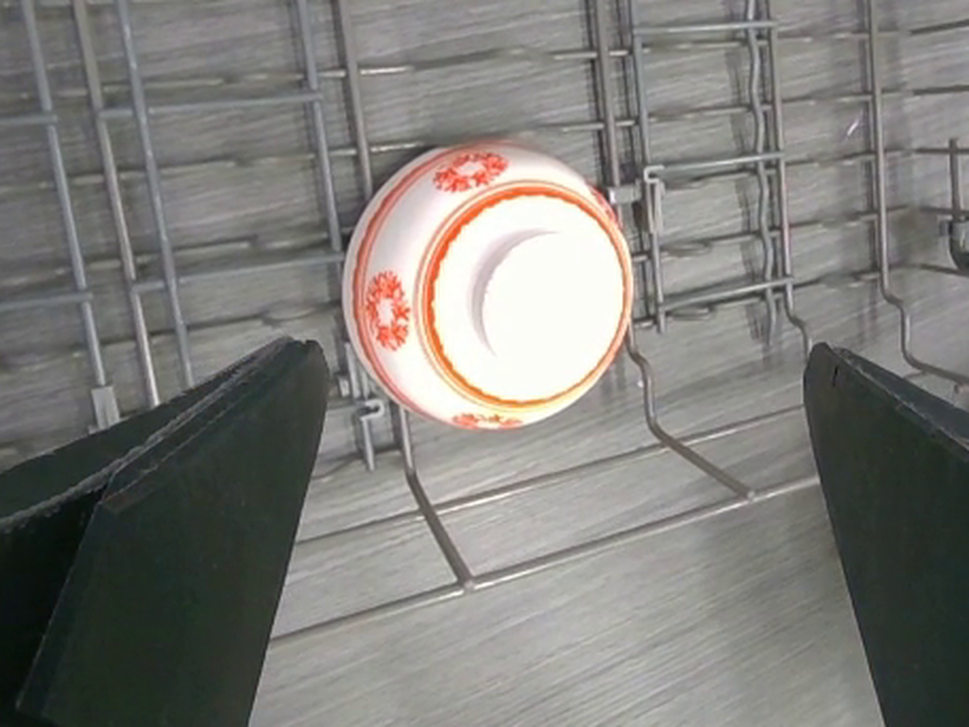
lateral delta fingertips to the bowl located at x=487, y=266
Reply in plain English. -> For the bowl located at x=487, y=266: 27 mm left.
Along the gripper's forward direction, how far do the fingertips have left to the bowl located at x=487, y=266? Reply in plain English. -> It's 90 mm.
